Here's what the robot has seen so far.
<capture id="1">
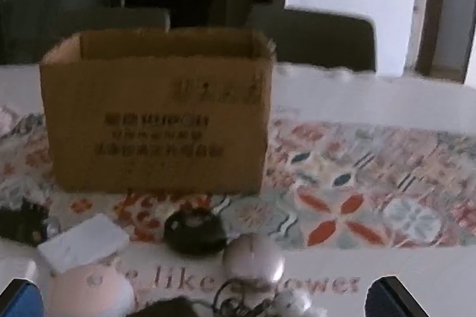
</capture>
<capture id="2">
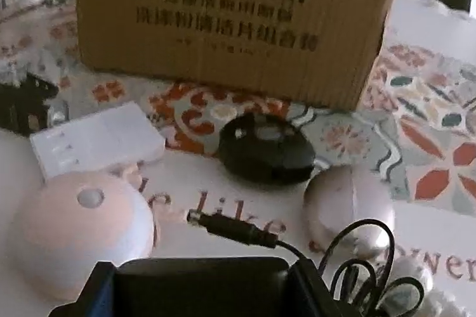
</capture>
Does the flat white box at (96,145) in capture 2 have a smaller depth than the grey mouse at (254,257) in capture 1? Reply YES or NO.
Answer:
YES.
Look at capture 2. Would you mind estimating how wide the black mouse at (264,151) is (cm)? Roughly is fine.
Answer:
Around 6 cm.
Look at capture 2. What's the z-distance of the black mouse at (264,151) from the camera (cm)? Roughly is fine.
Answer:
Around 22 cm.
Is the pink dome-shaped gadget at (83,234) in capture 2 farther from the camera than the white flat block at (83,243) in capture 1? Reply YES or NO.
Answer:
NO.
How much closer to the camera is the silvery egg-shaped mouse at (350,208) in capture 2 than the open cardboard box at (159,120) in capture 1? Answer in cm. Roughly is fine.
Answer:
19 cm.
